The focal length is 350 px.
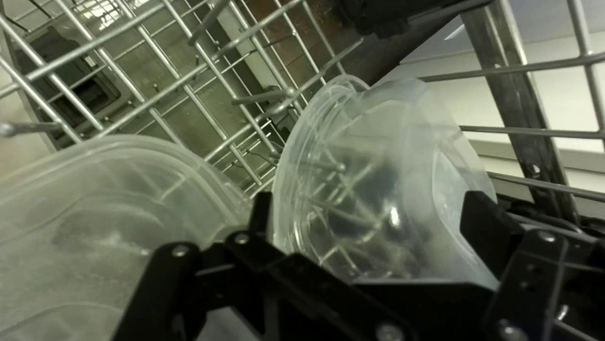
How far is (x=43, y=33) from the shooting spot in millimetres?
423

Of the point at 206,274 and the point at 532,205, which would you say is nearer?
the point at 206,274

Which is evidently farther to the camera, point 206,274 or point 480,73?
point 480,73

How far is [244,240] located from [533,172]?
22.4 centimetres

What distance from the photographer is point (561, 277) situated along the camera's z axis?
0.299 ft

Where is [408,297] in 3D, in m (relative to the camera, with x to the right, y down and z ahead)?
(0.027, 0.033, 0.091)

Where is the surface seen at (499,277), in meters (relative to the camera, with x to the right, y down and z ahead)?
(0.075, 0.041, 0.134)

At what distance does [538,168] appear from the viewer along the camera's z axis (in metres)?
0.240

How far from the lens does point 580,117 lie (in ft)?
1.055

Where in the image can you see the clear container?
(377, 142)

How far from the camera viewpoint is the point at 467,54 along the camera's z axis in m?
0.555

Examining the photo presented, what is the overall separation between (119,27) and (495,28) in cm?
21.3

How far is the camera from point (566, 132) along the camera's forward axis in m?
0.199

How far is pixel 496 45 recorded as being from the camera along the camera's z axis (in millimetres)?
200

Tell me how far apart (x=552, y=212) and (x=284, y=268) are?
0.819 feet

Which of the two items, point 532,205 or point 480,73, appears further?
point 532,205

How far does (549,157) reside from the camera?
8.94 inches

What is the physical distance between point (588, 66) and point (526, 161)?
9.8cm
